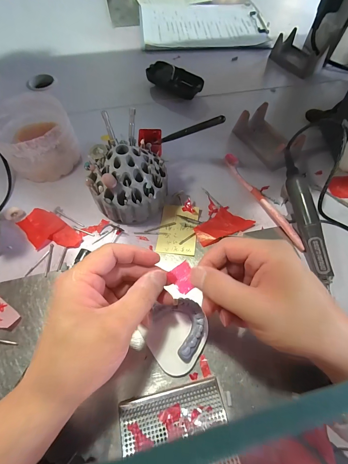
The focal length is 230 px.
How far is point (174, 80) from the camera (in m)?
0.435
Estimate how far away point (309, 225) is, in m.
0.299
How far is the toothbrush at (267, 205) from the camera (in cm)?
34.3
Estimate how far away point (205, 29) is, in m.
0.573
